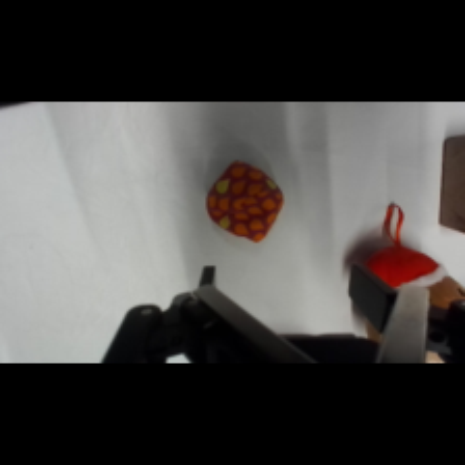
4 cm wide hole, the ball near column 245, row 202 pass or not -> no
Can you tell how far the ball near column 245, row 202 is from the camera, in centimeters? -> ~20.4 cm
